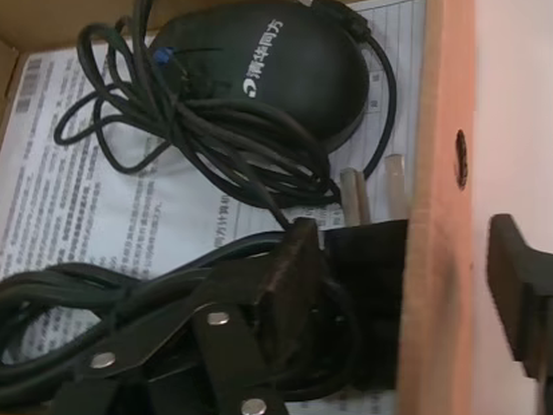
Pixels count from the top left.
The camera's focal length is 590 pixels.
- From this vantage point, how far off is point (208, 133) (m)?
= 0.206
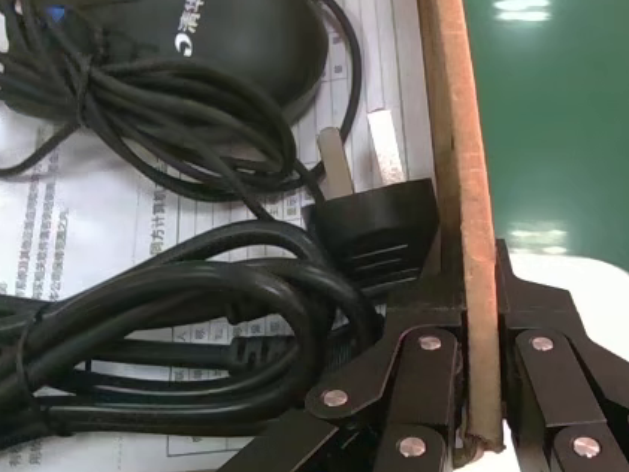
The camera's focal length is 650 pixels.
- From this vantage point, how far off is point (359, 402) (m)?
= 0.100
